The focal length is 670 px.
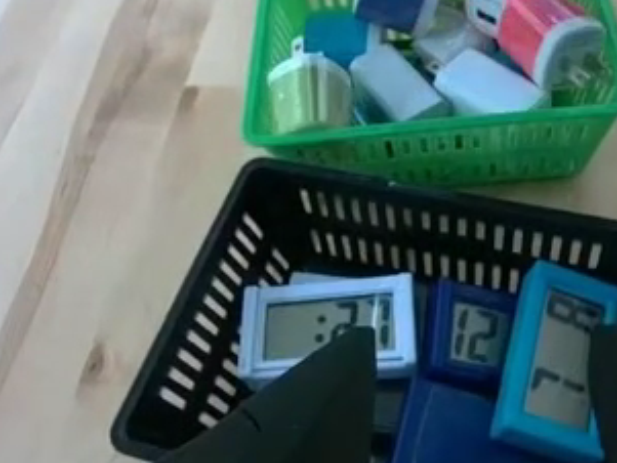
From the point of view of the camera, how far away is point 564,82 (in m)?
0.261

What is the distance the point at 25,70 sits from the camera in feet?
1.321

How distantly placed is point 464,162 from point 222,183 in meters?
0.119

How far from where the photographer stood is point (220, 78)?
0.367 metres

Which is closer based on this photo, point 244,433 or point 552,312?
point 244,433

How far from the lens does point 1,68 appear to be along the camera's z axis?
16.03 inches

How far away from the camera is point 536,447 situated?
0.649 feet

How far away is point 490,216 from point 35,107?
267 mm

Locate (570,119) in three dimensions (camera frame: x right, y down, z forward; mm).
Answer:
(99, -43, 239)

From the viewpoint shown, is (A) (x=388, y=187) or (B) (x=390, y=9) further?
(B) (x=390, y=9)

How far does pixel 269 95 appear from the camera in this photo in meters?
0.281

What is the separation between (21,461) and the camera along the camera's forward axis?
0.275m

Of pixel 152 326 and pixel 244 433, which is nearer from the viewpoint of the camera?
pixel 244 433

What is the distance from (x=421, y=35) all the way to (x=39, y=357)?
215 millimetres

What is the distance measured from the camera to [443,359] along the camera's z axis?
0.220 metres

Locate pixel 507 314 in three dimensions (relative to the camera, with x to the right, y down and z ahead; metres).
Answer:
(0.071, 0.030, 0.230)

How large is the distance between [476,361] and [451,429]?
25 mm
